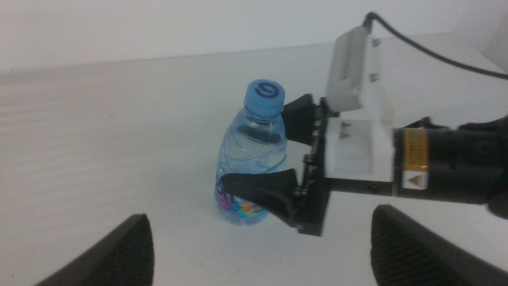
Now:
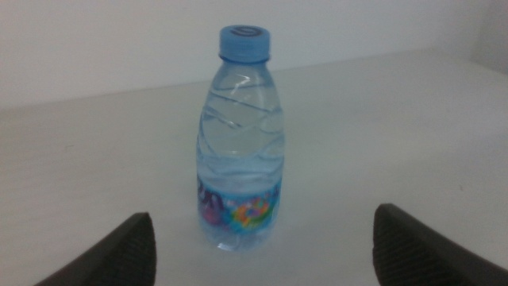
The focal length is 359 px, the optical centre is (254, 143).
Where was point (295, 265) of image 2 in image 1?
[281, 245]
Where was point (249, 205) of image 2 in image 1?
[252, 203]
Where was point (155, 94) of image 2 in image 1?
[182, 57]
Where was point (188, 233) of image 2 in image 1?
[205, 208]
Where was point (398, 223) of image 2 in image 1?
on the gripper
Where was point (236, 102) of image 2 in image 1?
[252, 139]
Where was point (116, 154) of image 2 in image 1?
[149, 123]
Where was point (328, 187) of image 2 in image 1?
hidden
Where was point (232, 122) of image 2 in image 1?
[247, 153]
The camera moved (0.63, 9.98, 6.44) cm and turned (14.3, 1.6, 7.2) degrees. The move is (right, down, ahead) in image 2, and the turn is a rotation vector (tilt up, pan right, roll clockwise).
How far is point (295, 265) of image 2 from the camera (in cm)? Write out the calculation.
Match in image 1: (281, 245)
Lens distortion: small
With the camera's turn undone = (281, 245) rotated by (-14.3, -1.6, -7.2) degrees = (293, 347)
Disparity in y = 347 - 265 = 82 px
Pixels from centre = 347 - 143 = 204 px
Depth = (focal length · move down - pixels from centre · move ahead) / disparity = (359 · 9.98 - 204 · 6.44) / 82 = (3582.82 - 1313.76) / 82 = 2269.06 / 82 = 27.7 cm
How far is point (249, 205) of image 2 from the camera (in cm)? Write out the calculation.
Match in image 1: (252, 203)
Lens distortion: small
With the camera's turn undone = (252, 203) rotated by (-14.3, -1.6, -7.2) degrees = (255, 301)
Disparity in y = 301 - 205 = 96 px
Pixels from centre = 301 - 143 = 158 px
Depth = (focal length · move down - pixels from centre · move ahead) / disparity = (359 · 9.98 - 158 · 6.44) / 96 = (3582.82 - 1017.52) / 96 = 2565.3 / 96 = 26.7 cm
